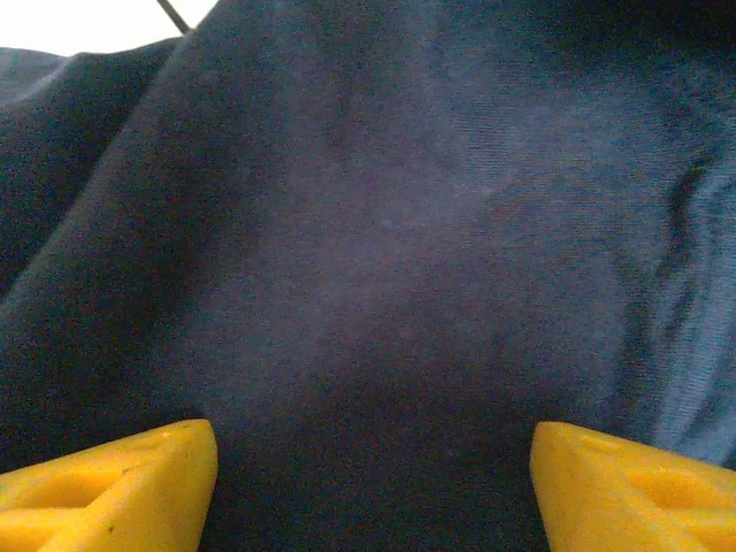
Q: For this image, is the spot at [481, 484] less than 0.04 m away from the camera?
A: No.
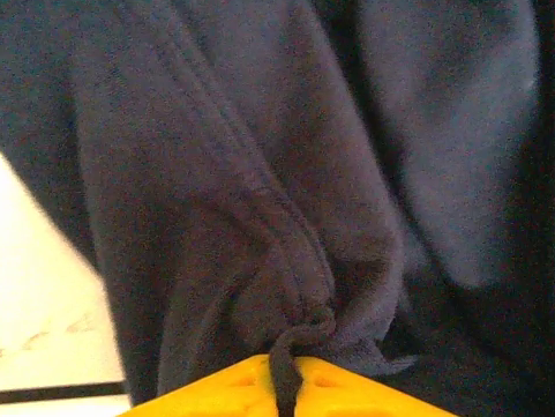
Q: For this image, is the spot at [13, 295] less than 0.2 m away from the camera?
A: Yes.
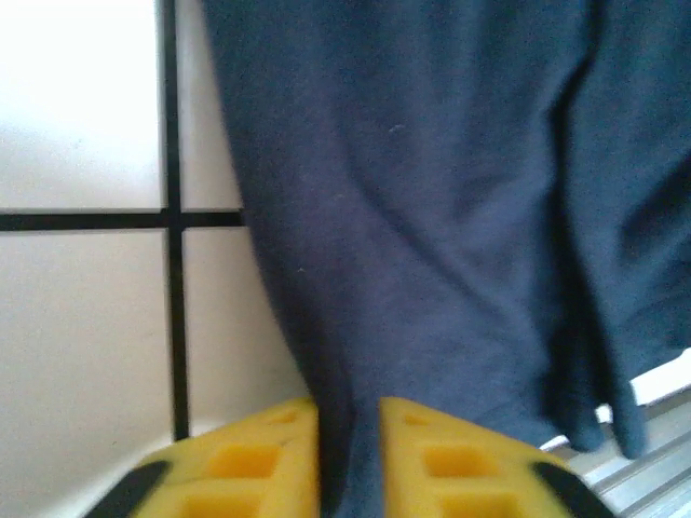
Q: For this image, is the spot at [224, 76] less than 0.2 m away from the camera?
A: Yes.
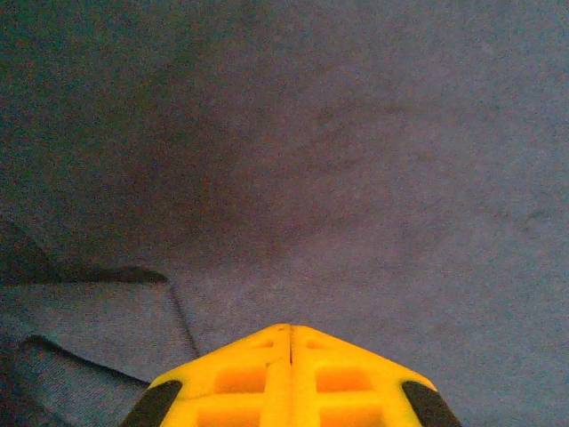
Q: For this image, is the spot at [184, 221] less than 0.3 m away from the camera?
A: Yes.
